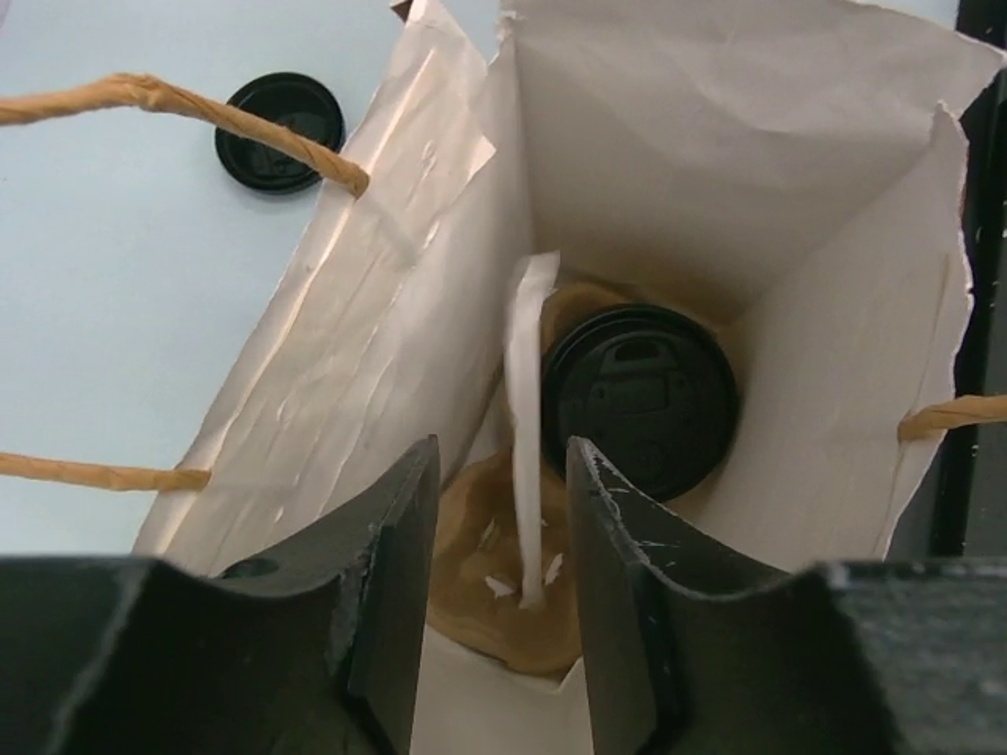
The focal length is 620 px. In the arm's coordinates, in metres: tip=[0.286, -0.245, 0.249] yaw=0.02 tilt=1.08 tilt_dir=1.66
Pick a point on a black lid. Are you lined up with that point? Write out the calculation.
Black lid: at (638, 397)
Where the gripper would land if lowered vertically: (553, 481)
Error right in the image ≈ 0.042 m
Error up in the image ≈ 0.031 m
Image right, in the arm's axes = (cos(yaw), sin(yaw)) = (cos(0.02), sin(0.02)) = (1.000, 0.020)
Image up, in the arm's axes = (-sin(yaw), cos(yaw)) = (-0.020, 1.000)
Move = error right * image right + error up * image up = 0.042 * (1.000, 0.020) + 0.031 * (-0.020, 1.000) = (0.041, 0.032) m
New position = tip + move = (0.286, -0.245) + (0.041, 0.032) = (0.327, -0.213) m
Length of the move = sqrt(0.041^2 + 0.032^2) = 0.052 m
Lined up (within 0.02 m)? 0.052 >= 0.02, so no
